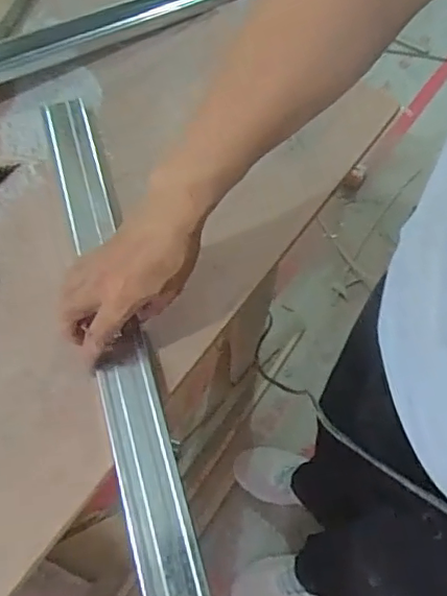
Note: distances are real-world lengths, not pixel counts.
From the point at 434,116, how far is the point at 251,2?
43.63 inches

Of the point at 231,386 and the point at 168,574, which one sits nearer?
the point at 168,574

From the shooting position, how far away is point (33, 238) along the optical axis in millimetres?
585

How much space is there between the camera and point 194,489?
3.948 ft

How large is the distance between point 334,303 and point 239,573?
622 mm

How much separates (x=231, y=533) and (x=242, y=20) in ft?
3.043

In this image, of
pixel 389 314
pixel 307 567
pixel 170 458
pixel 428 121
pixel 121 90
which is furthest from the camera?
pixel 428 121

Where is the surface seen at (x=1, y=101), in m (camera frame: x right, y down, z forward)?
(-0.247, -0.218, 0.639)

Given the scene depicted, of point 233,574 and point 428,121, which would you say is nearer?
point 233,574

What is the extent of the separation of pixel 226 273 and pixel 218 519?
2.505 ft

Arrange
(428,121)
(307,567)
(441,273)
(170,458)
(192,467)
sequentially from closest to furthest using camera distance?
(441,273) → (170,458) → (307,567) → (192,467) → (428,121)

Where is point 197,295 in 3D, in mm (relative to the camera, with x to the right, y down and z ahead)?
(-25, -2, 561)

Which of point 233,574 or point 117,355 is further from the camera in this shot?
point 233,574

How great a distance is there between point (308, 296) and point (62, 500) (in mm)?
995

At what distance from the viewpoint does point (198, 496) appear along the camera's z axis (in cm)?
120.1

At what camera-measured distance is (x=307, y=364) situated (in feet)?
4.370

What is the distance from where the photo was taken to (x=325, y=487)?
113.6 cm

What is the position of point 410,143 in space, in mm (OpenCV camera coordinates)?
(517, -428, 1630)

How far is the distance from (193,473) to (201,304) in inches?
29.43

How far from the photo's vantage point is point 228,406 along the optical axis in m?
1.266

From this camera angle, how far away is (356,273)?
4.570 ft

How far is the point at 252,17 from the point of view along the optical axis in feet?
2.392

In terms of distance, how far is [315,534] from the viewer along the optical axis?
1097 mm
